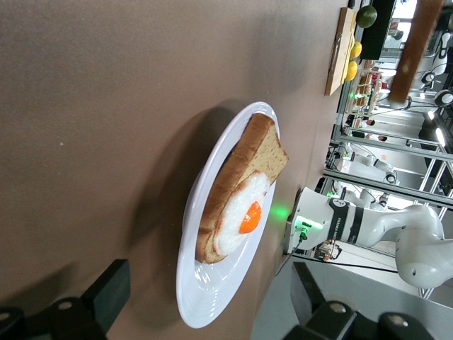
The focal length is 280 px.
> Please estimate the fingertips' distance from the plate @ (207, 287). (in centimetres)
around 10.7 centimetres
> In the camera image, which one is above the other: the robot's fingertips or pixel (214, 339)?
the robot's fingertips
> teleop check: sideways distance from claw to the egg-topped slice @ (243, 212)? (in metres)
right: 0.023 metres
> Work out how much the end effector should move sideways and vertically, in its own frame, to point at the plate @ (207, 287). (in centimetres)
left: 1.0 centimetres, down: 5.4 centimetres
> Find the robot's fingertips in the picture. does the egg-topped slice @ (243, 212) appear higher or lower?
higher
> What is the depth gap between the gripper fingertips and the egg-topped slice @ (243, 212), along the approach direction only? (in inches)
around 3.4 inches
